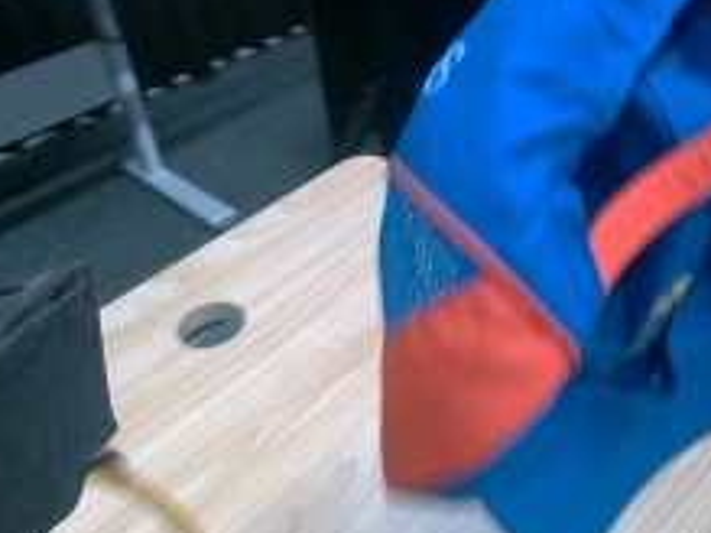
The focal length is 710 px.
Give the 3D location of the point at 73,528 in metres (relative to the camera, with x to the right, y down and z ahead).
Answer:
(-0.157, 0.145, 0.393)

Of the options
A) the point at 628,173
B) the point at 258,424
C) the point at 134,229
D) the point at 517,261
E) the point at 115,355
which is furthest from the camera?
the point at 134,229

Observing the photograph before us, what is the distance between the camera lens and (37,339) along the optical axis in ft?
0.254

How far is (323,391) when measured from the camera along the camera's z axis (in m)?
0.453

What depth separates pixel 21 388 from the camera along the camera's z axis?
0.244 feet

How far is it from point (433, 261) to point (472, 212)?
0.043ft

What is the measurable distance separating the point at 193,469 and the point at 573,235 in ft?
1.092

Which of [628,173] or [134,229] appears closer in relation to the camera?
[628,173]

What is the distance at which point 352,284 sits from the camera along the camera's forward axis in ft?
1.755

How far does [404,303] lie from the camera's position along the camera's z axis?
0.149 m

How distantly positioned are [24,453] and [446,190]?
0.091 meters

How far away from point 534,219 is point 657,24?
5.3cm

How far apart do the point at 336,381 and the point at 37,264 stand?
1.425 m

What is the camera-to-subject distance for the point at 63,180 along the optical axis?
1.990 m

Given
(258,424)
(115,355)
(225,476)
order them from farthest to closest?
1. (115,355)
2. (258,424)
3. (225,476)

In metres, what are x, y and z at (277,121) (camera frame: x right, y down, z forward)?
(-0.233, -0.435, 2.138)

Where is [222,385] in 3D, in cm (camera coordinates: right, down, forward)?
(-8.7, 7.8, 46.7)

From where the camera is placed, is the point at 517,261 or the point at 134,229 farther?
the point at 134,229

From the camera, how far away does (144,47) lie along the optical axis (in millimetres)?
2238

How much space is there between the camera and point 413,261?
0.147 meters

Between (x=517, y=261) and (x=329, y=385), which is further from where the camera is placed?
(x=329, y=385)

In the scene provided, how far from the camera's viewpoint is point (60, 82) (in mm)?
1673

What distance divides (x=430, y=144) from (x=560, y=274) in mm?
37
